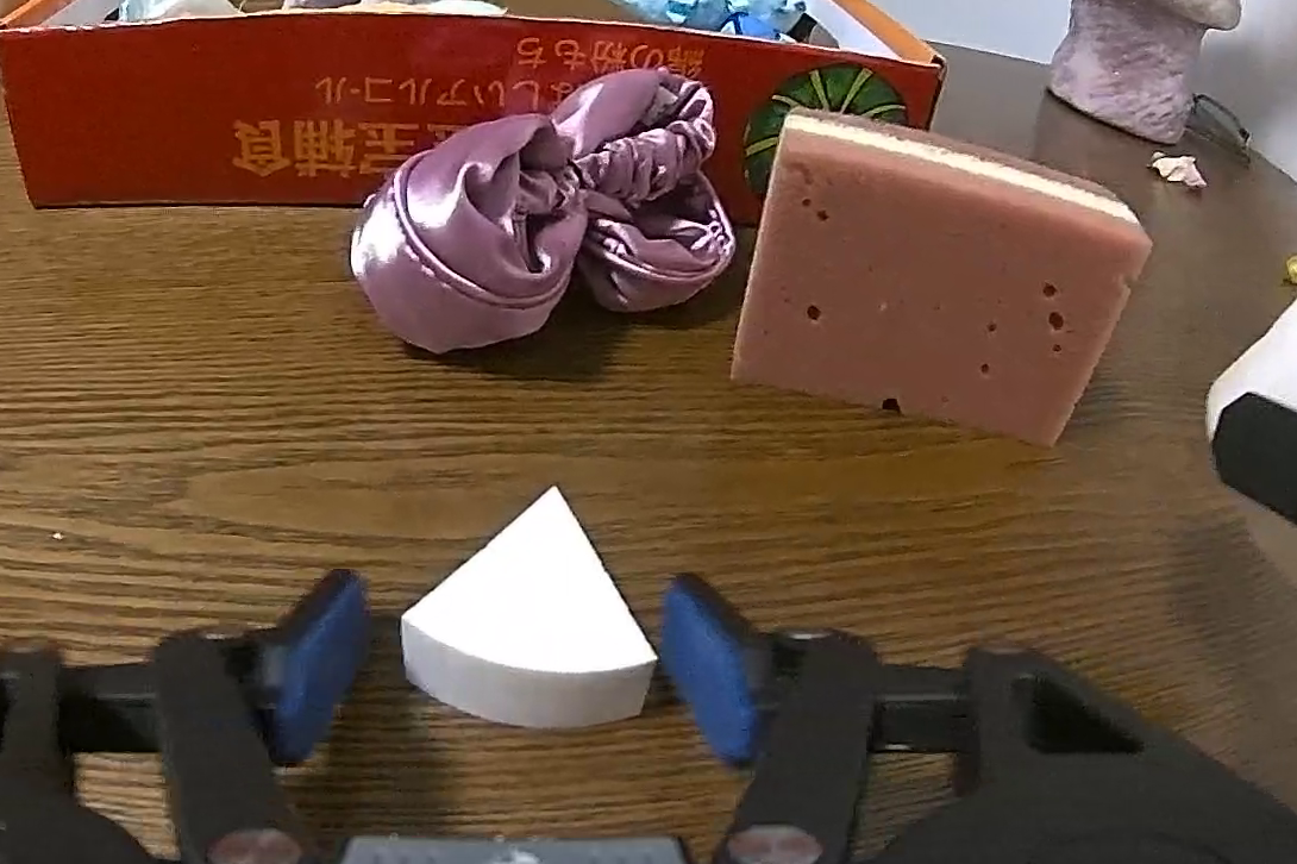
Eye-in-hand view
<question>Moving a pointer rightward across the image, is the purple satin bonnet reached after the pink sponge block at column 929, row 282?</question>
<answer>No.</answer>
<question>If a flashlight at the pink sponge block at column 929, row 282 were aimed straight at the purple satin bonnet, which way across the photo would its beam point, left or right?</question>
<answer>Left.</answer>
<question>Consider two claims. First: the purple satin bonnet is farther from the lens than the white wedge sponge. Second: the white wedge sponge is farther from the lens than the purple satin bonnet. Which one is correct, the second claim or the first claim?</question>
<answer>The first claim.</answer>
<question>Would you advise leaving a smaller empty area for the white wedge sponge than for the pink sponge block at column 929, row 282 on a desk?</question>
<answer>Yes.</answer>
<question>A tally swapped the sizes of the two items. Which item, the pink sponge block at column 929, row 282 or the white wedge sponge, did it record as the small one?</question>
<answer>The pink sponge block.</answer>
<question>If the image were displayed upside down on a monitor, which of the pink sponge block at column 929, row 282 or the white wedge sponge would a viewer see further up the screen?</question>
<answer>The white wedge sponge.</answer>
